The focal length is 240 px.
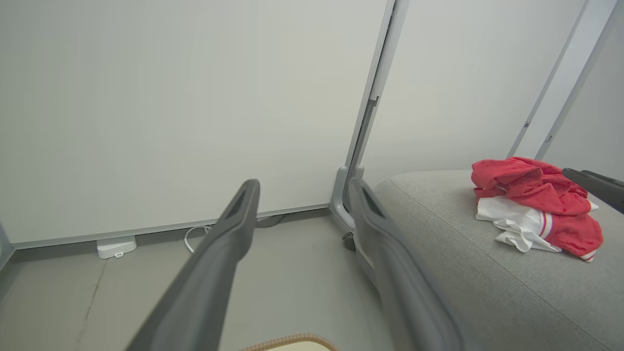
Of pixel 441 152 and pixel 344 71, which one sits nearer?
pixel 344 71

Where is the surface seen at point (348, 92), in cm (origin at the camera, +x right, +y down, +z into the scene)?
(11.4, -23.5, 73.4)

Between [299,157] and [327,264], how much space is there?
35.5 centimetres

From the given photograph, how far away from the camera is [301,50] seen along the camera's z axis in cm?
61.7

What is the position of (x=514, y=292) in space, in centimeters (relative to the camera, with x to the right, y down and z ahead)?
(30.4, 18.7, 34.3)

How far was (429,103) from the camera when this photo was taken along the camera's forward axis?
88.5cm

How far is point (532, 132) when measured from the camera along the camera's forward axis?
1213 millimetres

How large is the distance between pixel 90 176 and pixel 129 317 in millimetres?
338

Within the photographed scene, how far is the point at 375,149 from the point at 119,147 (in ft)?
2.54

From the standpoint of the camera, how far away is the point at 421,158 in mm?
1030

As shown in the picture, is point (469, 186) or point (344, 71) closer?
point (469, 186)

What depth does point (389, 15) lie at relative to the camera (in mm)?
677

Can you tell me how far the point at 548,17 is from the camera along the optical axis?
92.0 cm

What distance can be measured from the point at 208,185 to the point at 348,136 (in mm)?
472

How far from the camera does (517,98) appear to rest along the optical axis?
1.10 m

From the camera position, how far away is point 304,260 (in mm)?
750

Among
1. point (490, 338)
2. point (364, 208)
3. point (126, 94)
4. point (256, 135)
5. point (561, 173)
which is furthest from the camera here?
point (256, 135)
